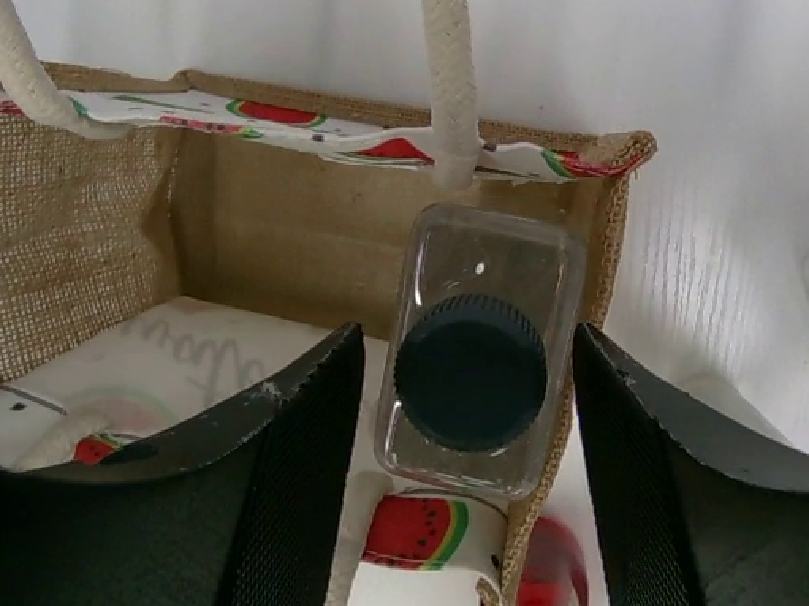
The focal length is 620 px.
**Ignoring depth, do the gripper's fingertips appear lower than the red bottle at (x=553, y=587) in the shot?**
No.

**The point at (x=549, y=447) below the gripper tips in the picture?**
Yes.

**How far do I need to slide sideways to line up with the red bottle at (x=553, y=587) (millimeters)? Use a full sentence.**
The off-center distance of the red bottle at (x=553, y=587) from the gripper centerline is 36 mm right.

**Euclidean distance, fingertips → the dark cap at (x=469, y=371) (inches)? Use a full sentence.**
The straight-line distance between the gripper tips and the dark cap at (x=469, y=371) is 0.6 in.

